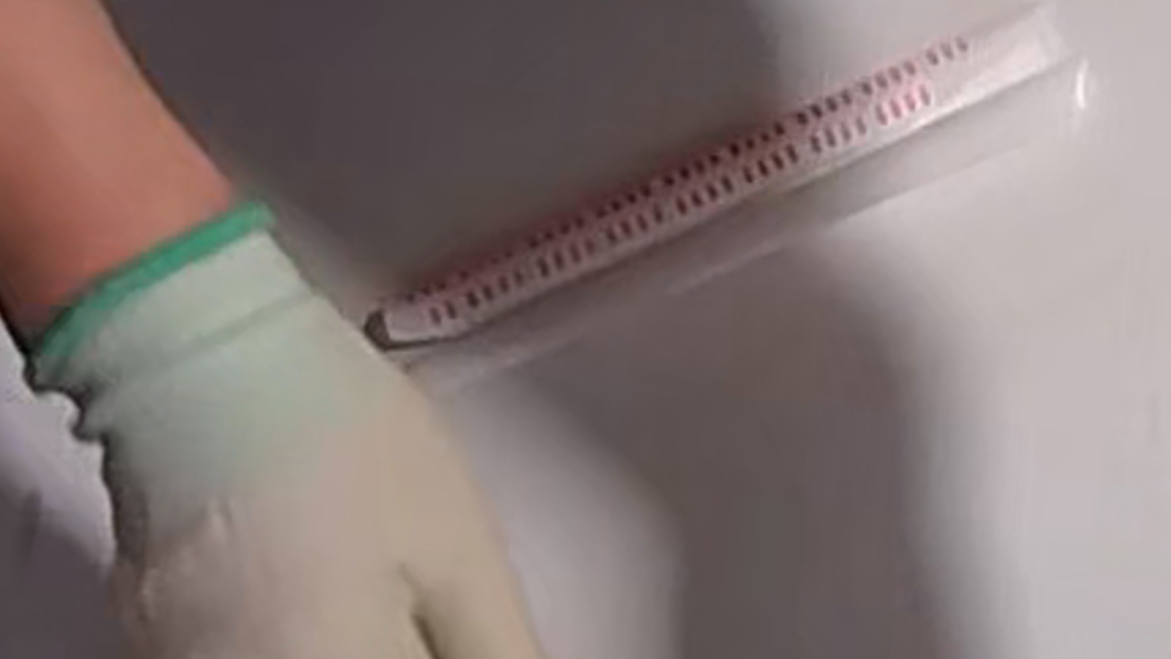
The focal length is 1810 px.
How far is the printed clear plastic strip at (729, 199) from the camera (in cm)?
53.3
